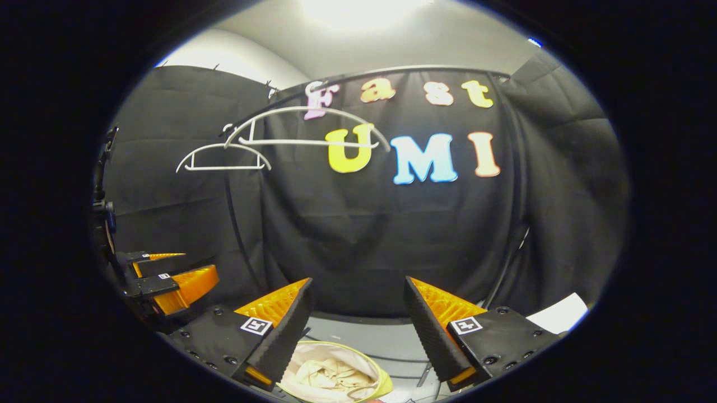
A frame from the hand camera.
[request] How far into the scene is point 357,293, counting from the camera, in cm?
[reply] Approximately 99.0cm
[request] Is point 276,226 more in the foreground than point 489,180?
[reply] No
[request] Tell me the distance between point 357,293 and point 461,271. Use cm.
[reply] Approximately 64.8cm
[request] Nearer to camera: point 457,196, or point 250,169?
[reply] Point 457,196
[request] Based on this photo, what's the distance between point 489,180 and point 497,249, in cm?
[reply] Approximately 45.1cm
